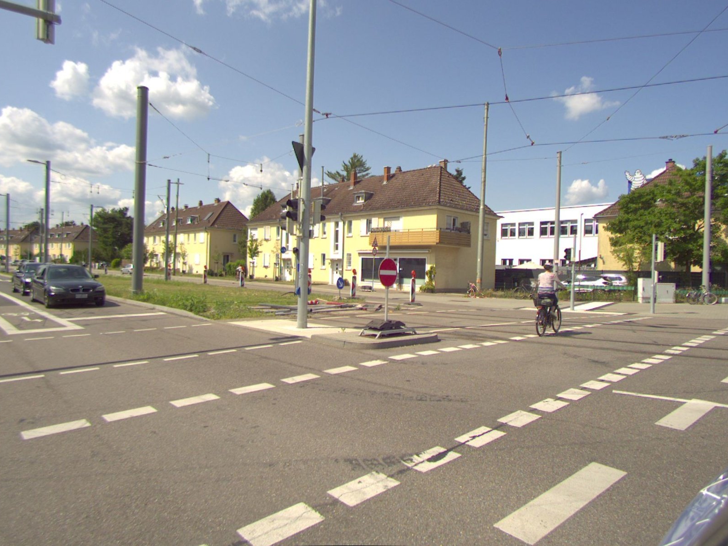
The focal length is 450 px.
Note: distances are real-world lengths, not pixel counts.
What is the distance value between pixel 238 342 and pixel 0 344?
4618 mm

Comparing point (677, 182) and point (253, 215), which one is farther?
point (253, 215)

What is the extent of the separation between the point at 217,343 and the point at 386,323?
5582mm

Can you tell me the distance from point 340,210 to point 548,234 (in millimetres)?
35509

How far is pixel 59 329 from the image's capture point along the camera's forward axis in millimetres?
10628

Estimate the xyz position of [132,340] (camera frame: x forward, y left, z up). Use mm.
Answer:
(9240, 4791, -1337)

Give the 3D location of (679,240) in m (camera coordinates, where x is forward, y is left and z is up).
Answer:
(28.59, -19.61, 1.99)

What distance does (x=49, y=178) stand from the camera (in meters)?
32.9

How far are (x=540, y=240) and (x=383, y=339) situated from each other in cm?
6094

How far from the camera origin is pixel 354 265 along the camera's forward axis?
39.9 meters

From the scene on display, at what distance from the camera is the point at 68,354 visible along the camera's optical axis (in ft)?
24.8

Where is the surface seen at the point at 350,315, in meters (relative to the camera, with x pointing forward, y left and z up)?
(15.30, 0.45, -1.37)

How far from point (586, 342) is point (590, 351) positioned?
1332mm

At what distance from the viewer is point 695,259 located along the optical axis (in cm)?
2970

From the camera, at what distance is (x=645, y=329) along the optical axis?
1284 centimetres

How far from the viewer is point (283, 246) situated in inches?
1877

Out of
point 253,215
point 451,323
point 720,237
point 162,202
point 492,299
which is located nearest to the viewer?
point 451,323

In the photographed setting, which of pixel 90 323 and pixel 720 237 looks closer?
pixel 90 323

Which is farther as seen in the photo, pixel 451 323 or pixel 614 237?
pixel 614 237

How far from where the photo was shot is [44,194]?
3265 cm

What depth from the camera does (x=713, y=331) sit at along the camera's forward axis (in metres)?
12.7

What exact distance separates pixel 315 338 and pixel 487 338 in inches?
157

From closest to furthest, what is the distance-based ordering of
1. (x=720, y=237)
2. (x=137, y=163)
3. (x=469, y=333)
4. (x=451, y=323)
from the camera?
1. (x=469, y=333)
2. (x=451, y=323)
3. (x=137, y=163)
4. (x=720, y=237)
